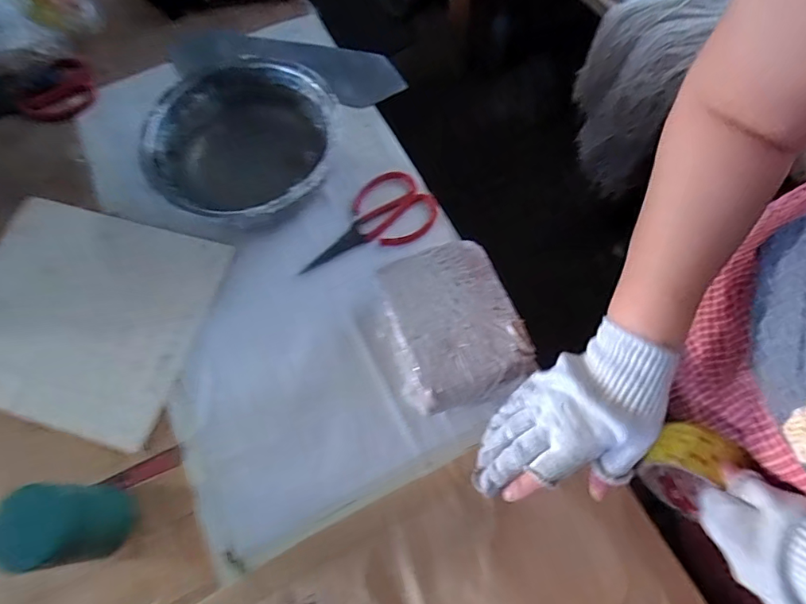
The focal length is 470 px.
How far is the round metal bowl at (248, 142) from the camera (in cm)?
55.7
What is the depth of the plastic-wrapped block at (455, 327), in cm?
46.9
